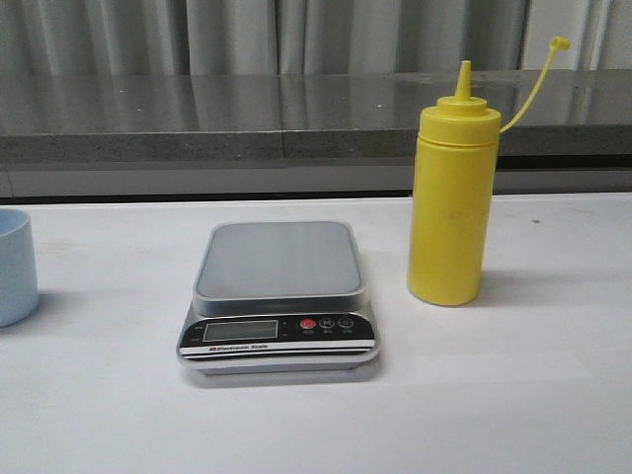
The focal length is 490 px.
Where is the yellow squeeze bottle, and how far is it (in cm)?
(459, 138), 36.8 cm
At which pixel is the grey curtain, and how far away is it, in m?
(39, 38), 1.260 m
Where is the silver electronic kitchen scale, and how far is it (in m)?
(279, 311), 0.378 m
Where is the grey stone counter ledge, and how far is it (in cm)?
(571, 117), 123.0 cm
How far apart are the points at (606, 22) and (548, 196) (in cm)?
76.9
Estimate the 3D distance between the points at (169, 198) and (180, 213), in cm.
5.5
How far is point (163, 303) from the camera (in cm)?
43.3
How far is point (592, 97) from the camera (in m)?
1.216
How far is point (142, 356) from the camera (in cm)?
36.6
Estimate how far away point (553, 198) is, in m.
0.648
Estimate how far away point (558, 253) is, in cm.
50.4
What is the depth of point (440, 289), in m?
0.419
